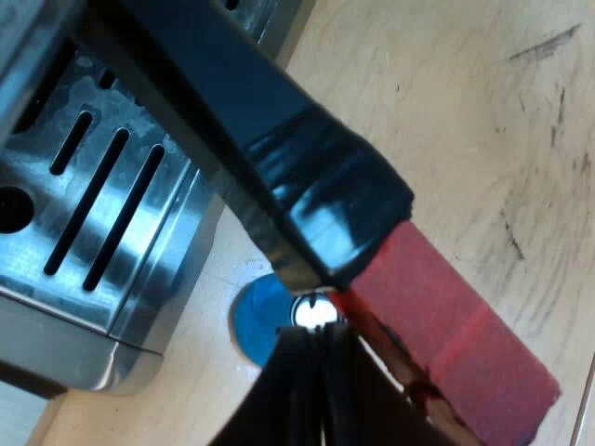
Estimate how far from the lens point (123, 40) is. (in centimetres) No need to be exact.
11 centimetres
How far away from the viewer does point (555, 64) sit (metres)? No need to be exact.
0.37 metres
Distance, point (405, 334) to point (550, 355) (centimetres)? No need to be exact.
25 centimetres
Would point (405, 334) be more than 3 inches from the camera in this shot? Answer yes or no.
yes
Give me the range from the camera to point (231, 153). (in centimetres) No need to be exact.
10 centimetres
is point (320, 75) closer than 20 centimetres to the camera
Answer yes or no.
no
